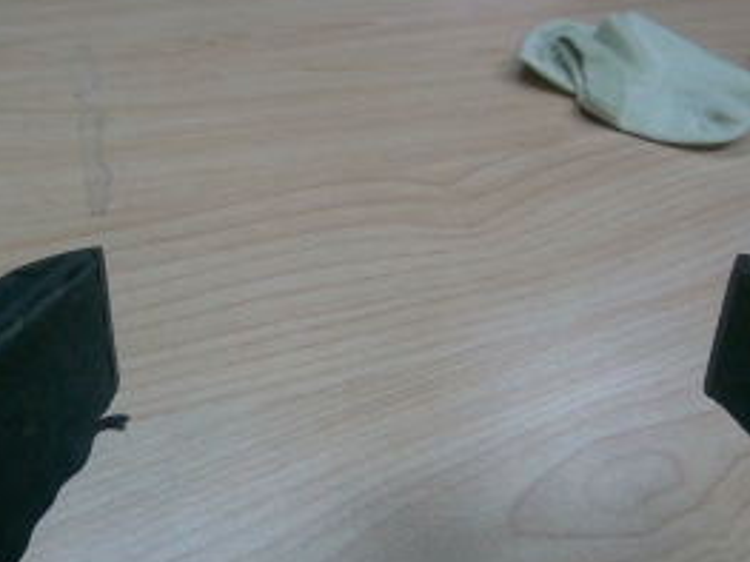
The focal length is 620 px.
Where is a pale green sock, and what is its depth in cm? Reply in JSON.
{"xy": [645, 78], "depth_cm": 28.8}
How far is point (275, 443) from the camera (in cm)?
14.2
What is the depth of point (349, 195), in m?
0.221
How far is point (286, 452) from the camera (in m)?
0.141
